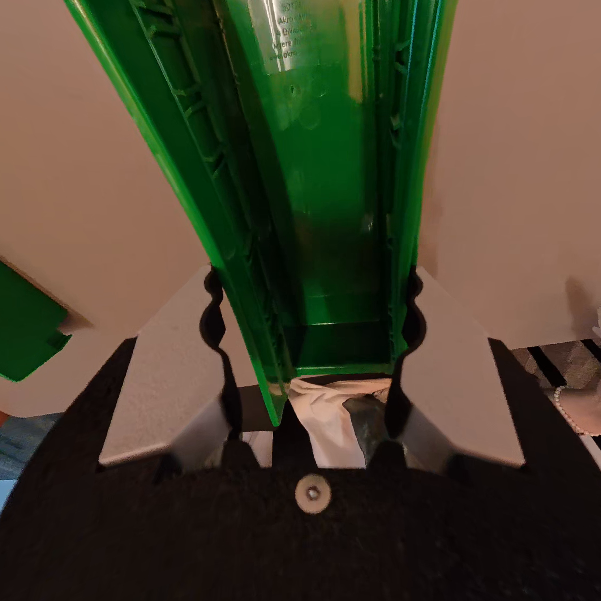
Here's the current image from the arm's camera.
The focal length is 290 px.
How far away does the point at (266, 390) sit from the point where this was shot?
Along the camera's viewing axis, the point at (266, 390) is 19.2 centimeters out.
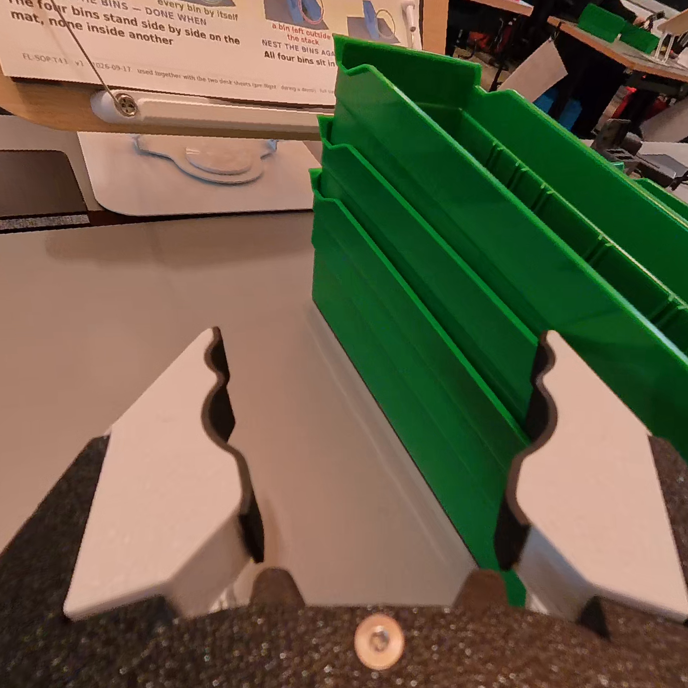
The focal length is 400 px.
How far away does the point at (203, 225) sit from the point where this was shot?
Along the camera's viewing axis, the point at (203, 225) is 37.1 centimeters out.
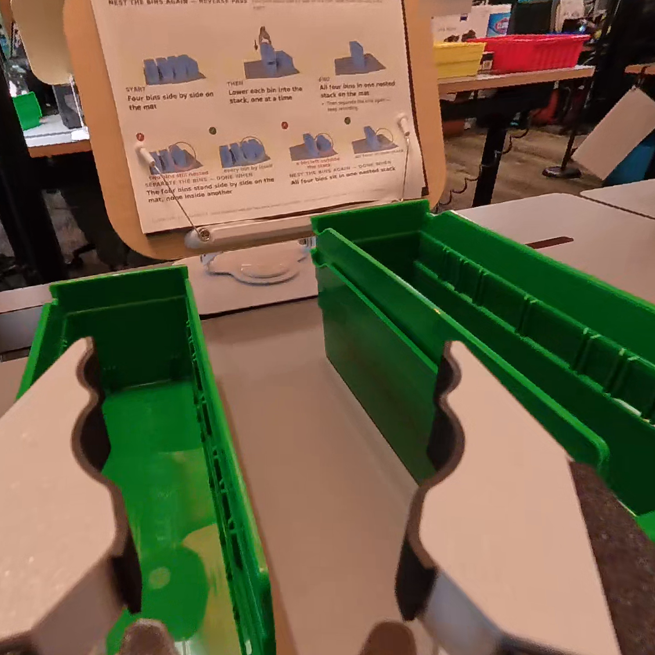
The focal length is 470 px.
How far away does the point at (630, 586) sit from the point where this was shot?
Along the camera's viewing axis, the point at (630, 586) is 6.8 centimeters out.
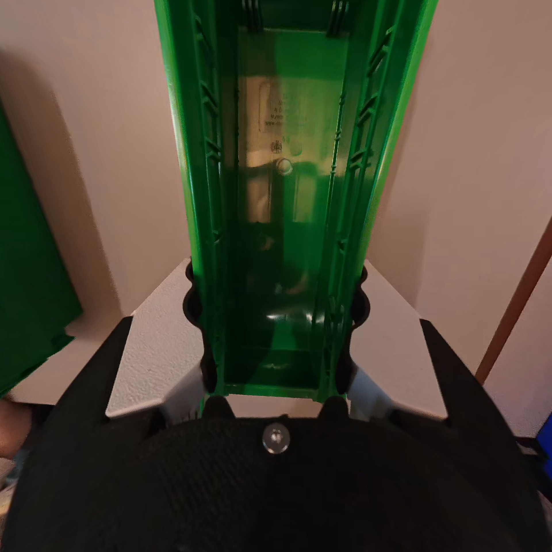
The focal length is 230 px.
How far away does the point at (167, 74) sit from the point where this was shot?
Along the camera's viewing axis, the point at (167, 74) is 9.1 centimeters out.
